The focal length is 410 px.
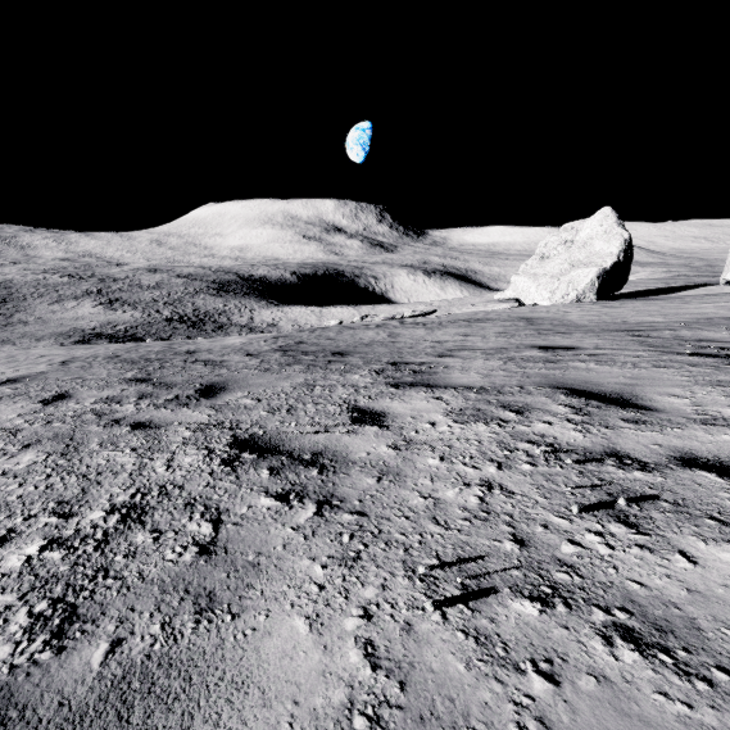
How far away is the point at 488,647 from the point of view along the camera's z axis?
49.3 inches

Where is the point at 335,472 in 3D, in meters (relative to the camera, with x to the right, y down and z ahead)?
(-0.18, 0.66, 2.52)

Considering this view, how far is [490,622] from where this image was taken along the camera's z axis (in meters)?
1.34

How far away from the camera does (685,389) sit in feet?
11.5

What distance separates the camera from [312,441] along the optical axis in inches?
121

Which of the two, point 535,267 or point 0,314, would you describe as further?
point 0,314

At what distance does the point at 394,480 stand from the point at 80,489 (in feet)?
6.12

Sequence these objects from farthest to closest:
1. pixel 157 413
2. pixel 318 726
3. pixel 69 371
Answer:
pixel 69 371, pixel 157 413, pixel 318 726

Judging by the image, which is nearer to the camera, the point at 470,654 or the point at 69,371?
the point at 470,654

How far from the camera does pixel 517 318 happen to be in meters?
15.5

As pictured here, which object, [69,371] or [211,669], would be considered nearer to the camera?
[211,669]

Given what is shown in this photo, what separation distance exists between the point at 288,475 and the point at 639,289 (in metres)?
43.9

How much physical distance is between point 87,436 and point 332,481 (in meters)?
2.39

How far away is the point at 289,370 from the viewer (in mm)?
6471

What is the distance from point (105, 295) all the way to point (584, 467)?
84.8 m

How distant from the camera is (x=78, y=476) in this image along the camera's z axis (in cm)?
261

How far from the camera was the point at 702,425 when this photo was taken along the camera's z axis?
2.76 m

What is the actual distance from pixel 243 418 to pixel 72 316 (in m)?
65.5

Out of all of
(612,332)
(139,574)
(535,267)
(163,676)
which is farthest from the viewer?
(535,267)

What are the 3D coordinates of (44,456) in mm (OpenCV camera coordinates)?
(-2391, 680, 3022)

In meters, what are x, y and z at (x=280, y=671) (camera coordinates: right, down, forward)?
(-0.25, 0.89, 1.19)

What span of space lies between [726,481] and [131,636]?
106 inches

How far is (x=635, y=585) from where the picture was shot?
1.48m
